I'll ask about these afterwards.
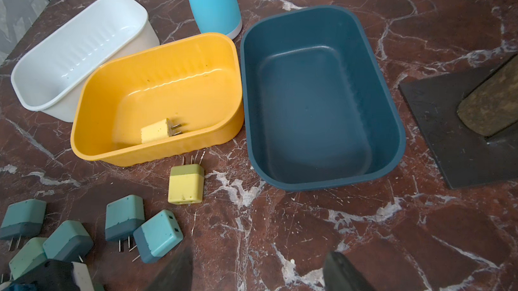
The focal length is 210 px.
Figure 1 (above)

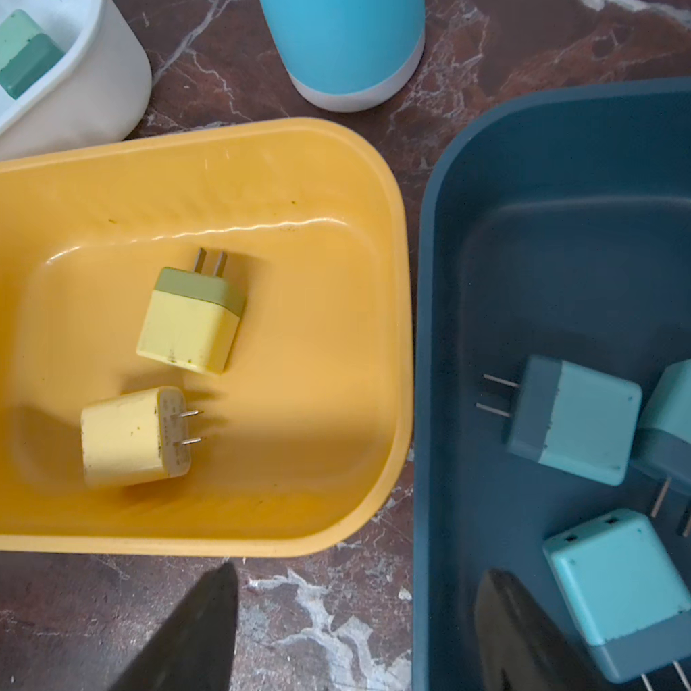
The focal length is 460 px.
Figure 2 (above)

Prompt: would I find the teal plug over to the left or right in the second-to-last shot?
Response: Left

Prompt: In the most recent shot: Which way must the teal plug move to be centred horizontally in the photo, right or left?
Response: Left

